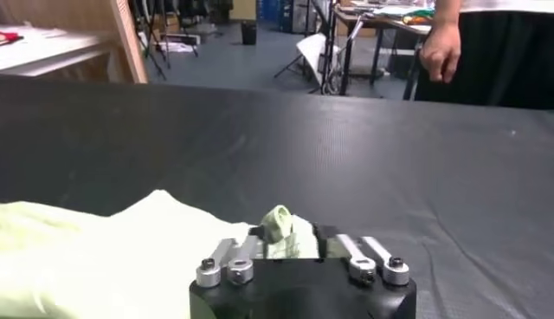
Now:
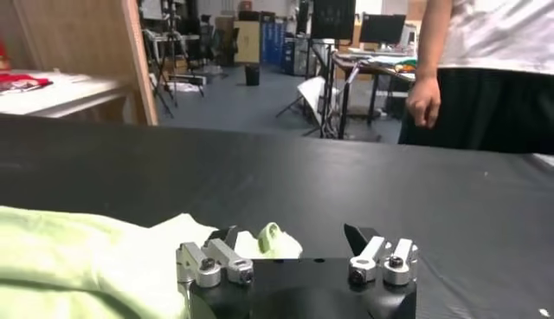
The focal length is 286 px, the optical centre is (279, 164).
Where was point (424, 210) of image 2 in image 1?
[444, 174]
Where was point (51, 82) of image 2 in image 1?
[21, 37]
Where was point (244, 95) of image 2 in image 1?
[240, 55]
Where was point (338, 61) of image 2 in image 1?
[340, 15]
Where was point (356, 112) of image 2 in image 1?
[358, 72]
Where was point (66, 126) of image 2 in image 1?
[33, 85]
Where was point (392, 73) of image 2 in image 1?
[400, 25]
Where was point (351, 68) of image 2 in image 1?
[355, 21]
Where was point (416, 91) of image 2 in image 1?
[434, 41]
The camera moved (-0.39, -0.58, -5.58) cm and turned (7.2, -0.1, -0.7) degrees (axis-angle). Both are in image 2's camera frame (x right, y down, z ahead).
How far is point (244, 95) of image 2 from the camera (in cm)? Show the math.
Match in image 1: (240, 55)
Lens distortion: small
Corrected for the turn = (240, 55) rotated by (-7.2, 0.1, 0.7) degrees = (243, 94)
Disparity in x = 243 − 244 = -1 px, too small to triangulate
Estimated depth ≈ 437.6 cm
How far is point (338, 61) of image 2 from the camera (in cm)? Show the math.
Match in image 1: (340, 15)
Lens distortion: small
Corrected for the turn = (340, 15) rotated by (-7.2, 0.1, 0.7) degrees = (339, 59)
Disparity in y = 59 − 61 = -2 px, too small to triangulate
Estimated depth ≈ 220.6 cm
